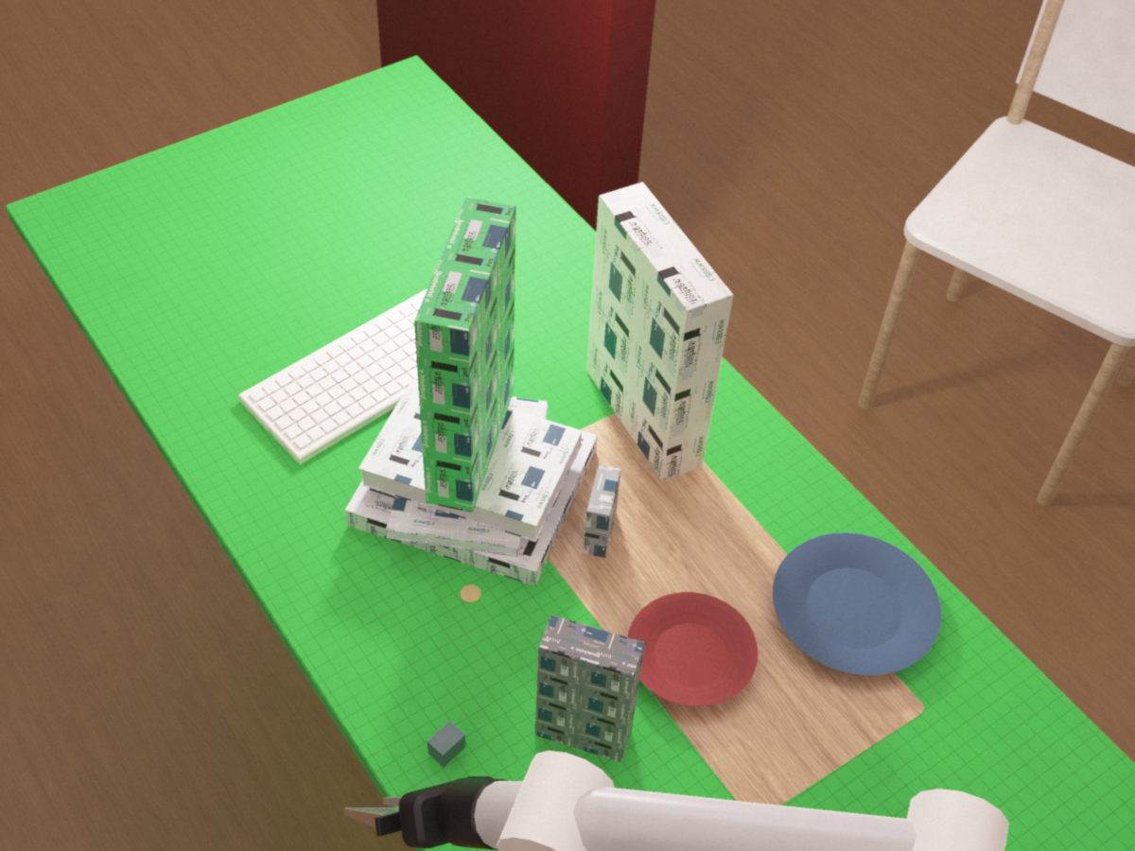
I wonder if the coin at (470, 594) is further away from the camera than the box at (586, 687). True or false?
True
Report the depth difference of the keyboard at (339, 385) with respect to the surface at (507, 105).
-2.9ft
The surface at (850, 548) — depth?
5.2ft
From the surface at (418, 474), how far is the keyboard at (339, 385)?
0.7ft
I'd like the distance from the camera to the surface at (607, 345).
5.5ft
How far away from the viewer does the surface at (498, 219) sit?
4.6ft
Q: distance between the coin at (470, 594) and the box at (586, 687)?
0.8ft
